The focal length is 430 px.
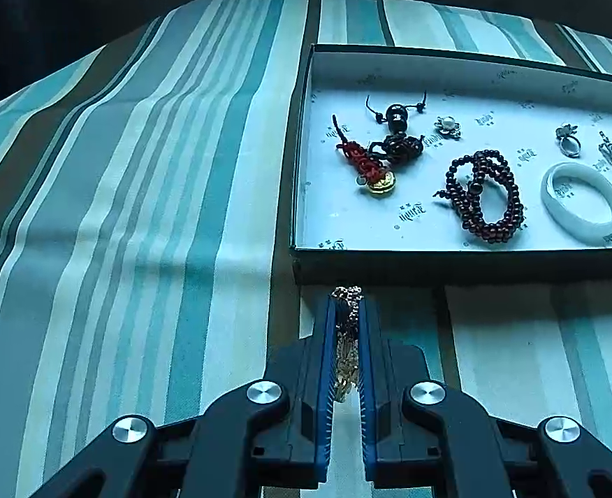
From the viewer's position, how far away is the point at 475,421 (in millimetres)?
69

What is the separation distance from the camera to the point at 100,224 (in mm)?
269

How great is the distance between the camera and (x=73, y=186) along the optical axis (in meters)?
0.291

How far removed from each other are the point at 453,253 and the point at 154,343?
16.5cm

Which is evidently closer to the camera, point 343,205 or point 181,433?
point 181,433

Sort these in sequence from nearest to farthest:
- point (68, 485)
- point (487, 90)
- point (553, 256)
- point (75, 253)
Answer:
point (68, 485)
point (553, 256)
point (75, 253)
point (487, 90)

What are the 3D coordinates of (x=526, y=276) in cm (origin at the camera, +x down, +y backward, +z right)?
(1.8, -22.7, 12.7)

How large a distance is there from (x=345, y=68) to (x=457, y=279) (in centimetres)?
21.1

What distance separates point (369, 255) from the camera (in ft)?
0.694

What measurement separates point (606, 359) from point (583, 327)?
0.084 feet

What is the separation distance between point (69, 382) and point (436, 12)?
1.734 feet

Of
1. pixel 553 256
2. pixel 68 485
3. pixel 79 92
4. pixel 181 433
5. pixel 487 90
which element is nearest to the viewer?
pixel 68 485

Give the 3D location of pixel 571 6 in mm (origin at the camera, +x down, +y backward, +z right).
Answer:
(-480, -642, 532)

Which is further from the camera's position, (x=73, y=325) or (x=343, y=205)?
(x=343, y=205)

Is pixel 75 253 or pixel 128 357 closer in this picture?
pixel 128 357

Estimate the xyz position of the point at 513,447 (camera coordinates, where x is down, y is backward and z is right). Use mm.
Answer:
(38, -67, 37)

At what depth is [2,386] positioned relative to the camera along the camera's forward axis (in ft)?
0.660

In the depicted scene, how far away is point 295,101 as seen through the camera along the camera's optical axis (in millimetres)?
346

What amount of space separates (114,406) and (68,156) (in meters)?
0.212

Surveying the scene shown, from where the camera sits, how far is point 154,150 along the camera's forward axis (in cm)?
30.9

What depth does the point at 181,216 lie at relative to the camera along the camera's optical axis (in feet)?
0.892

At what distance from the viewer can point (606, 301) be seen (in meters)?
0.224

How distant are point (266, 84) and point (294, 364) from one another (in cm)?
33.5
